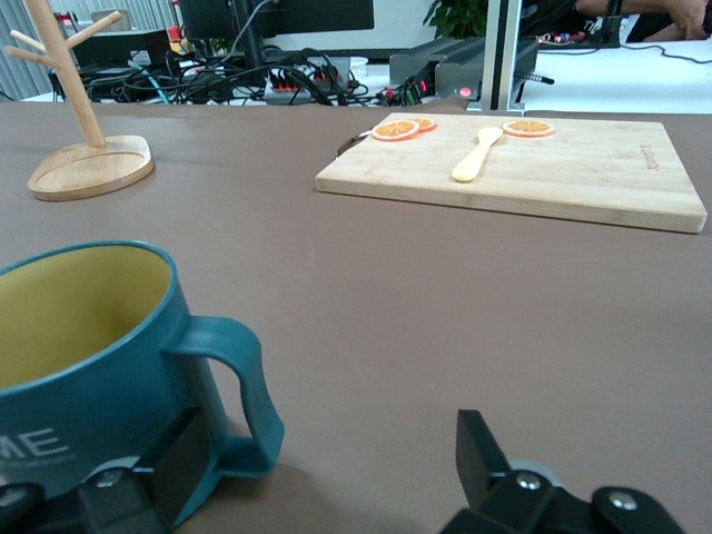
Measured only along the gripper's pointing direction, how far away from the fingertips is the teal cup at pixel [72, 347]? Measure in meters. About 0.025 meters.
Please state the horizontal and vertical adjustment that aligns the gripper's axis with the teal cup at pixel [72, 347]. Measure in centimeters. 11.5 centimeters to the left / 2.7 centimeters up.
